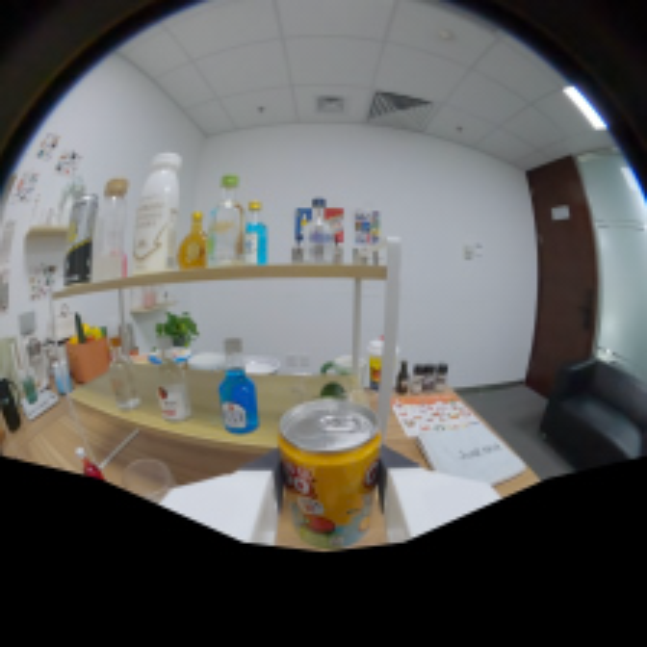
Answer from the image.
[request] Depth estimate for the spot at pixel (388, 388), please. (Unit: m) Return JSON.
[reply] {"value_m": 0.207}
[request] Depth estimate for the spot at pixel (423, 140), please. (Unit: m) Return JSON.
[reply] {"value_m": 1.759}
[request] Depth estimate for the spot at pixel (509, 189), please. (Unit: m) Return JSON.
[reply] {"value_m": 1.816}
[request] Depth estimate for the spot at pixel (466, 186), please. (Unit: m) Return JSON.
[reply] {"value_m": 1.836}
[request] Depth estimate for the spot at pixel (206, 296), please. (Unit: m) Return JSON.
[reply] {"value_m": 2.001}
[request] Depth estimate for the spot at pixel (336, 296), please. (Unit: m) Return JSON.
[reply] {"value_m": 2.014}
